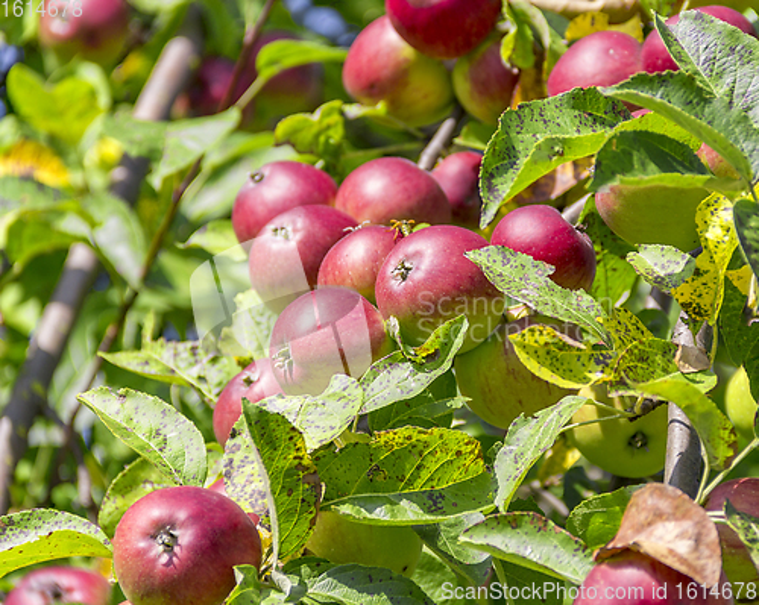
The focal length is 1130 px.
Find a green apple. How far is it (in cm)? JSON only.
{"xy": [365, 543], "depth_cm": 57.0}
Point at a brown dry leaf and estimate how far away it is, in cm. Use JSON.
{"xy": [670, 532], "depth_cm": 46.3}
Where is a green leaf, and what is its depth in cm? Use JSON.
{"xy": [407, 476], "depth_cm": 53.7}
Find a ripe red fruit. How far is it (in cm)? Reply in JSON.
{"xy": [437, 285], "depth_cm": 57.6}
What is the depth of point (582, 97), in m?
0.545
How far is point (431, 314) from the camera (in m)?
0.586
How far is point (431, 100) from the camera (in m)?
0.811
